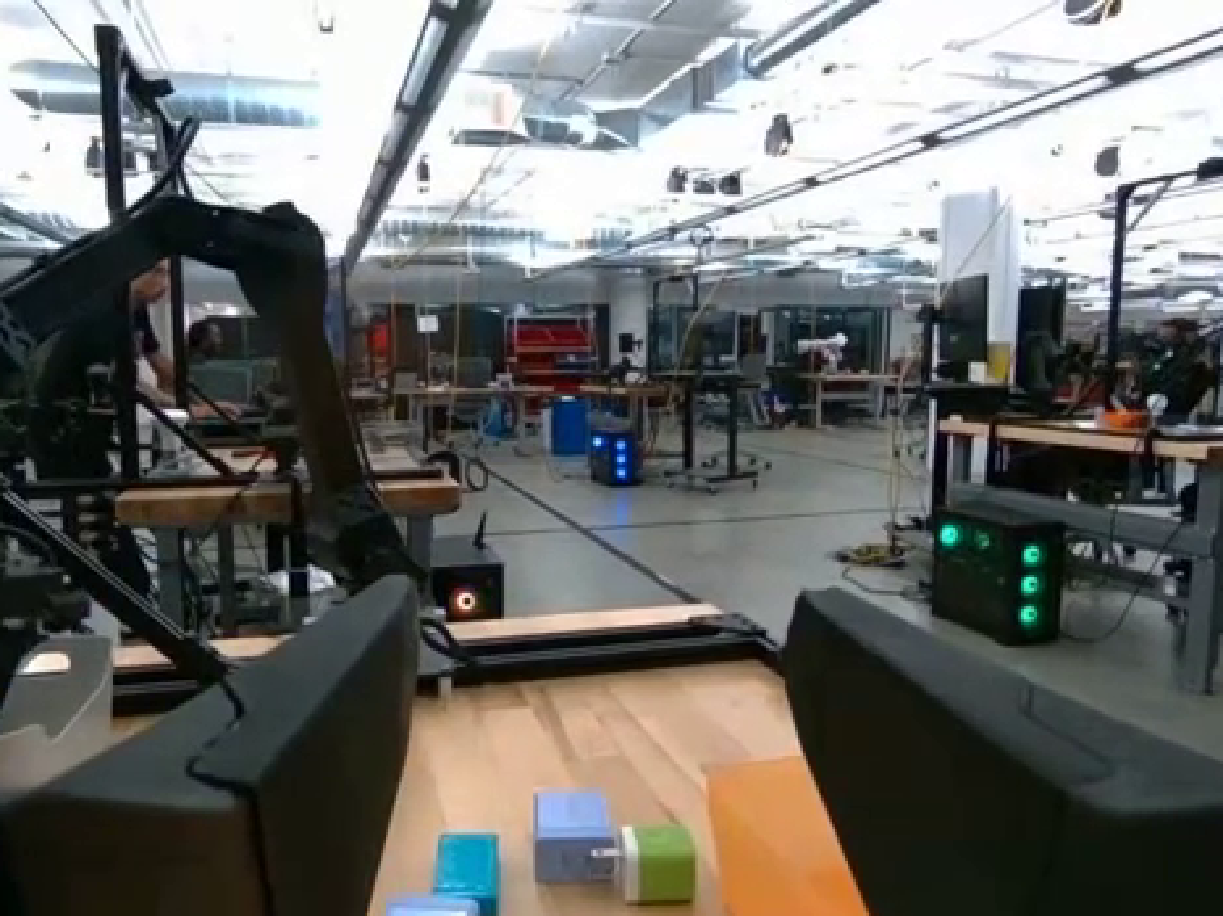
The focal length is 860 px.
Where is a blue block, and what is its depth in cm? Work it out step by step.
Position in the image: (468, 870)
Opposite edges: (434, 876), (499, 876)
Span in pixels = 499 − 434 = 65 px
True span ≈ 3.6 cm
Depth = focal length × true span ÷ span in pixels = 860 × 3.6 ÷ 65 = 47.6 cm
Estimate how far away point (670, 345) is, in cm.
617.4
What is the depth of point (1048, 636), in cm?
334.8
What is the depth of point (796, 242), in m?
5.892
